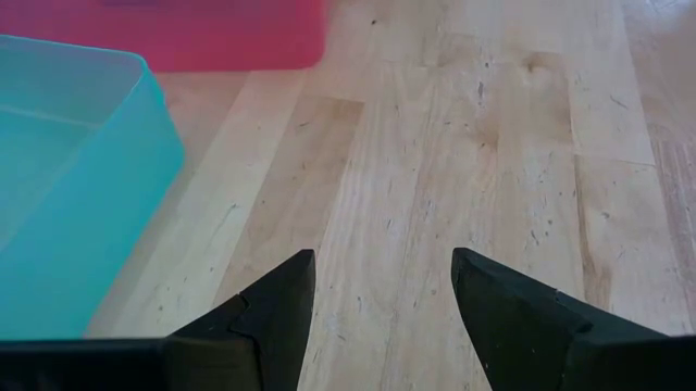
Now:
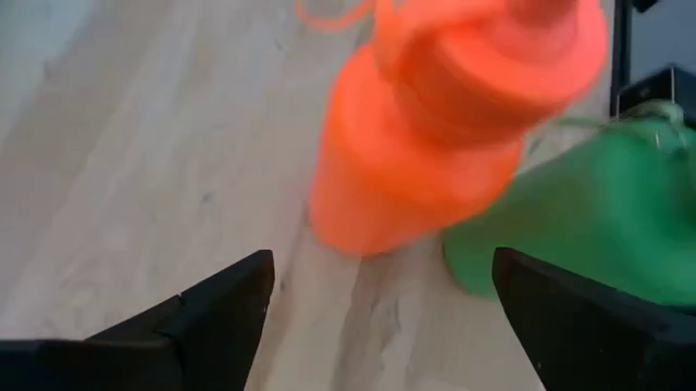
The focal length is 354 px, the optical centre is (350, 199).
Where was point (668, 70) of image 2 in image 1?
out of view
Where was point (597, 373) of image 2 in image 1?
on the gripper
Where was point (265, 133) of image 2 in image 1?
out of view
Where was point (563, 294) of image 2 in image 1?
on the gripper
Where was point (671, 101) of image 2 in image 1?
out of view
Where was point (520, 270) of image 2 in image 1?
on the gripper
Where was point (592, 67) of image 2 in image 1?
out of view
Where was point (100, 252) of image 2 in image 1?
out of view
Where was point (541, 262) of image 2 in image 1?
on the gripper
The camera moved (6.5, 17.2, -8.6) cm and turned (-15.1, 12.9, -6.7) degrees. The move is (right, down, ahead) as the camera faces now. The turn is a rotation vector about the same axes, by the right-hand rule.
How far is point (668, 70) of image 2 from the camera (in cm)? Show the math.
Same point in image 1: out of view, so can't triangulate
Depth by eye ~ 26.3 cm
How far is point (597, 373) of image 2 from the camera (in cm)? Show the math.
Same point in image 1: it moves with the camera, so can't triangulate
Depth by eye ~ 6.7 cm
